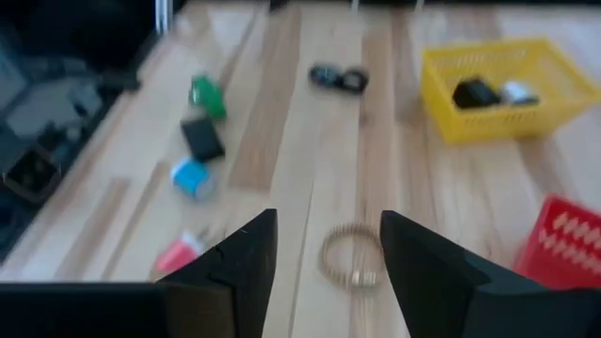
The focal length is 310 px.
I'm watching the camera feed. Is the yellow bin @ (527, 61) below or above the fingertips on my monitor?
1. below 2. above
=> 2
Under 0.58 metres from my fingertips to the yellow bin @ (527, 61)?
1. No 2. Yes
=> 2
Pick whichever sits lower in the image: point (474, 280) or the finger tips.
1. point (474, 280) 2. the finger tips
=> 1
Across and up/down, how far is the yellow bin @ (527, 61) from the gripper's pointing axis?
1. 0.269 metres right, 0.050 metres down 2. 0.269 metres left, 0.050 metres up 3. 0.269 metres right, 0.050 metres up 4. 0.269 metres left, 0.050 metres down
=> 3
